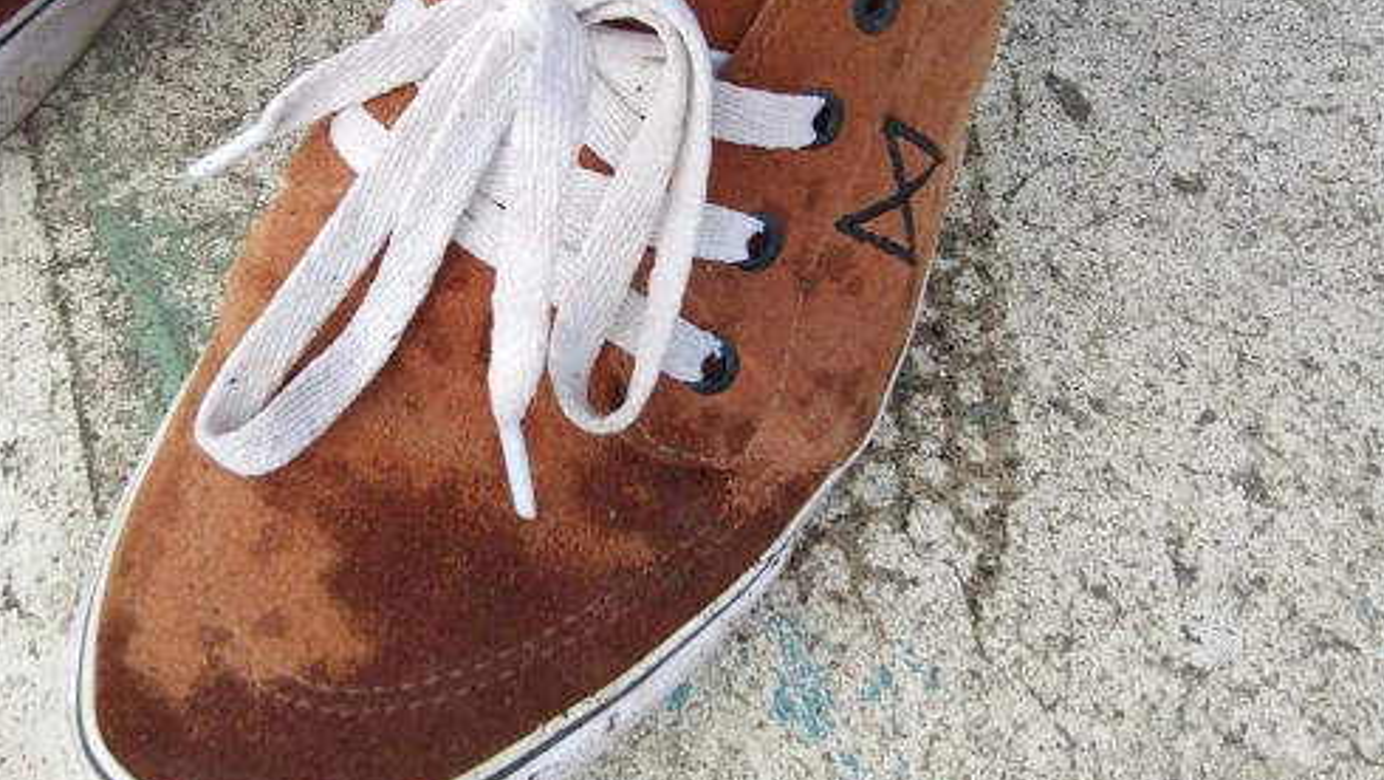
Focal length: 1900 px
For this image, determine the depth of the shoelace loop located at <506, 190>. (Unit: centimeters) Number only.
=> 29.1
